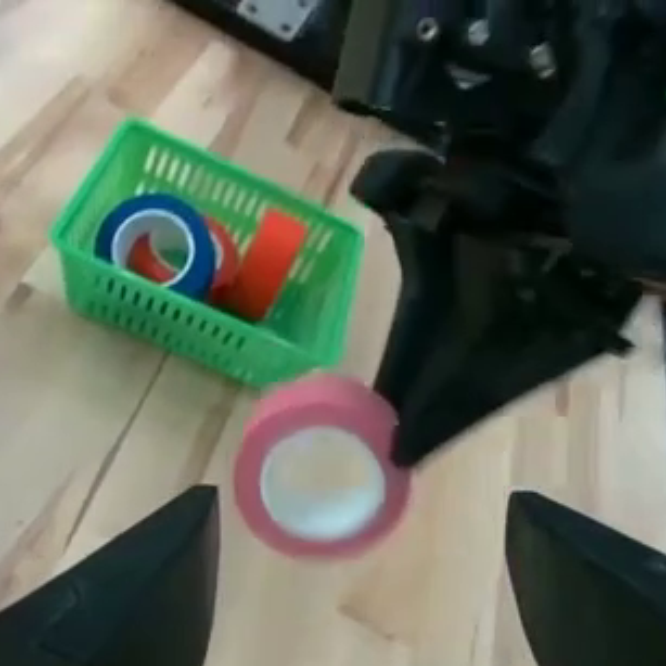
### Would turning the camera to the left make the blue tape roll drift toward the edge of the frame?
No

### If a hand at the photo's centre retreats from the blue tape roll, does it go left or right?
Right

